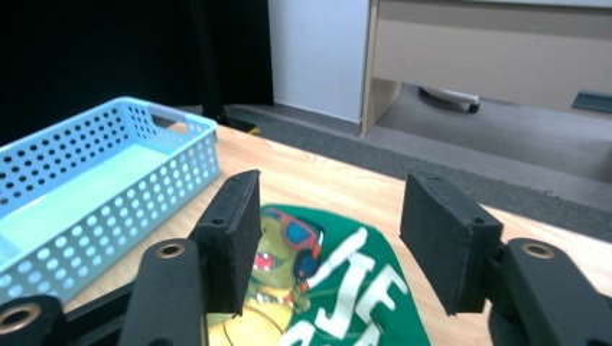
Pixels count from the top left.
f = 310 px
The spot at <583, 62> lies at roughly 97.1 cm from the camera.
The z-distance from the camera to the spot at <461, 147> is 141.7 cm.
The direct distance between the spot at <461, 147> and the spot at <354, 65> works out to 60.9 cm.
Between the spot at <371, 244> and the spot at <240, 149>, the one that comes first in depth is the spot at <371, 244>.
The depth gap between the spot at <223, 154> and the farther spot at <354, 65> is 85.0 cm.
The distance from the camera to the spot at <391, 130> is 155.0 cm.
